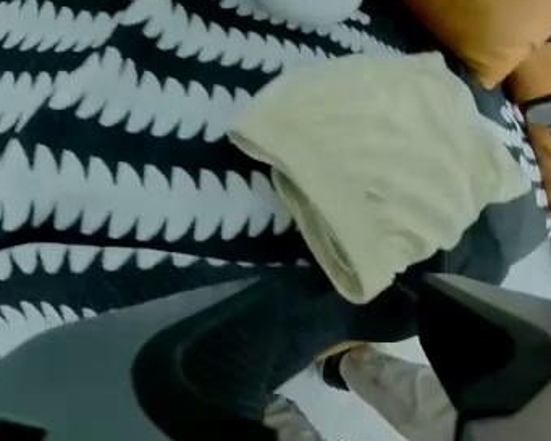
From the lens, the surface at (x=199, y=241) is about 16.2 centimetres away.
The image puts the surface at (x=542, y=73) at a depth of 31.5 centimetres.
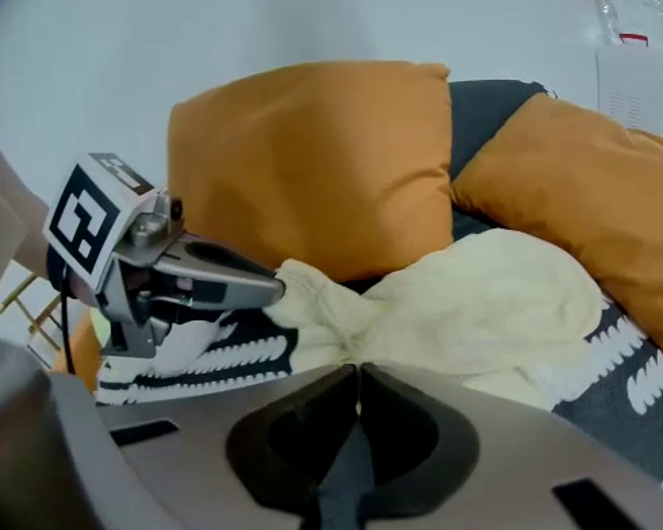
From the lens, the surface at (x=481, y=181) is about 29.7 centimetres away.
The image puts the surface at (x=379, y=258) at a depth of 29.0 centimetres.
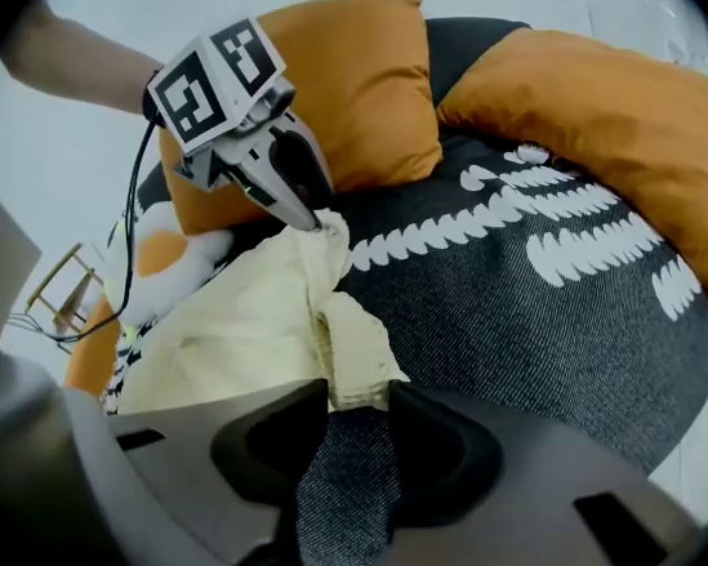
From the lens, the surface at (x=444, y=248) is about 16.1 centimetres away.
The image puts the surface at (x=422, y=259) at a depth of 16.5 centimetres.
